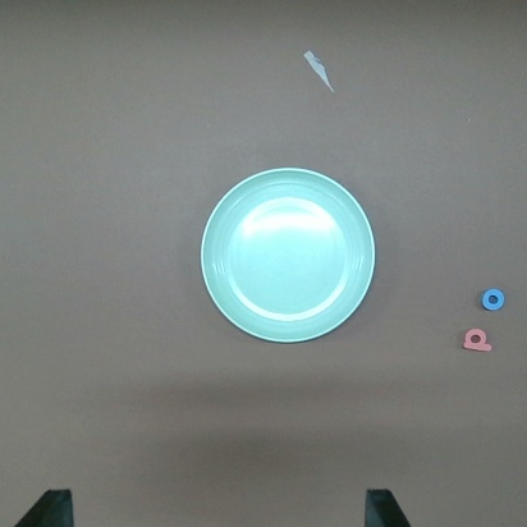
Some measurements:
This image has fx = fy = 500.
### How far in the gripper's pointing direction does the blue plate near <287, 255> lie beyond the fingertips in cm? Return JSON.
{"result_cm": 43}

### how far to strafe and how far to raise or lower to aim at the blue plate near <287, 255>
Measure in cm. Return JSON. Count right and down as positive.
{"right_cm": 5, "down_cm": -9}

